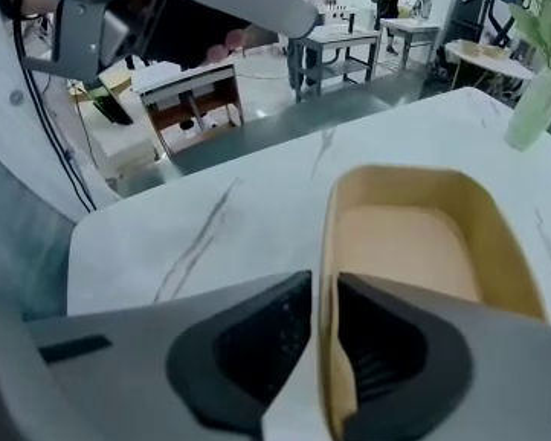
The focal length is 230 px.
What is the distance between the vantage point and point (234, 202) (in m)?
0.22

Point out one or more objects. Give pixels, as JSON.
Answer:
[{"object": "rim wall", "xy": [325, 231]}]

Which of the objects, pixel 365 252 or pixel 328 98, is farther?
pixel 328 98

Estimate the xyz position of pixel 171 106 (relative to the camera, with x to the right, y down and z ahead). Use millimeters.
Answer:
(-759, -756, 1455)

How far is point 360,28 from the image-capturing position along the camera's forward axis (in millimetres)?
1505

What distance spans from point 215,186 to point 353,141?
166 millimetres

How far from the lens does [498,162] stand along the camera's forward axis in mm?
205

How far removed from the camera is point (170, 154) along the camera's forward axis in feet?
5.25

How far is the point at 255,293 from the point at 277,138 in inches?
62.58

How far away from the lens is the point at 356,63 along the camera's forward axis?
1.82m

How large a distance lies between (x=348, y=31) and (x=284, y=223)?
2064mm

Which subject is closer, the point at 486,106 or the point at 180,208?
the point at 180,208

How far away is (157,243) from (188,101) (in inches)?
61.23

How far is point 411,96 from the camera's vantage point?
1.69 m

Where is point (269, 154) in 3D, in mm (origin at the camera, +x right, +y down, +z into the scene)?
(-8, -73, 253)

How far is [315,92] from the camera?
1872 millimetres

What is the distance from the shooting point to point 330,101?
5.819ft

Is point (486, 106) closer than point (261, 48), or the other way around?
point (486, 106)
